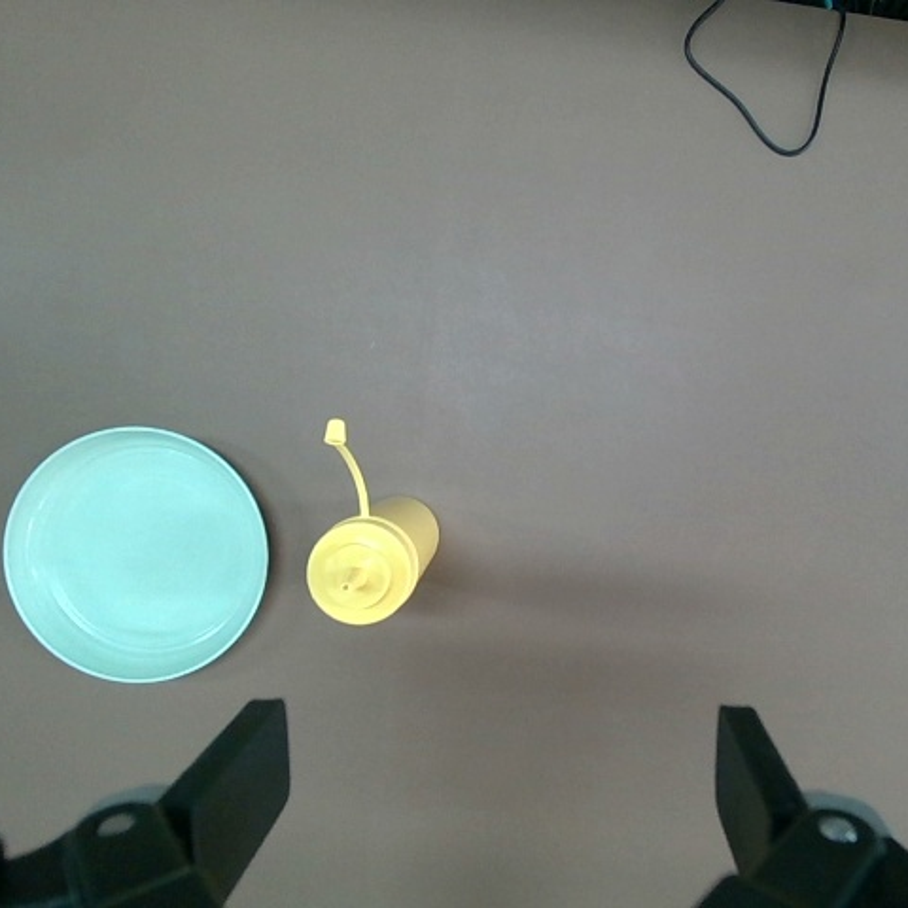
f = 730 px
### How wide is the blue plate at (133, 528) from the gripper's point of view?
7.8 inches

